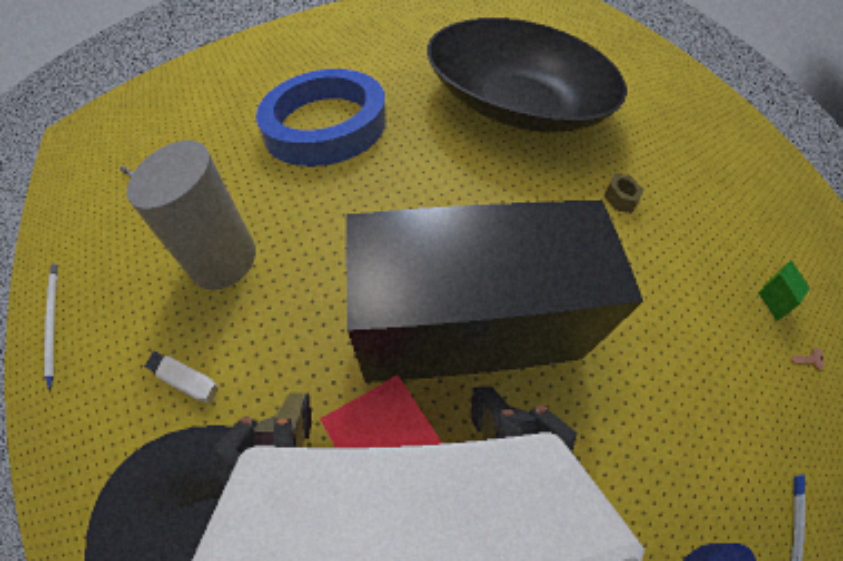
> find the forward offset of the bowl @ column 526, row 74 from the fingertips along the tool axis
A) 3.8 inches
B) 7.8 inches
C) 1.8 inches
B)
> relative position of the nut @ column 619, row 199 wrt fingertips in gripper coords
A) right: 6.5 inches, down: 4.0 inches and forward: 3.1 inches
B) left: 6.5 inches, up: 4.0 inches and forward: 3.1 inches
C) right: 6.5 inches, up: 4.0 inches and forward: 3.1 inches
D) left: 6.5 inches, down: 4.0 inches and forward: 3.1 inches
C)
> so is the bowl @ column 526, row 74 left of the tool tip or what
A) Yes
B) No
B)
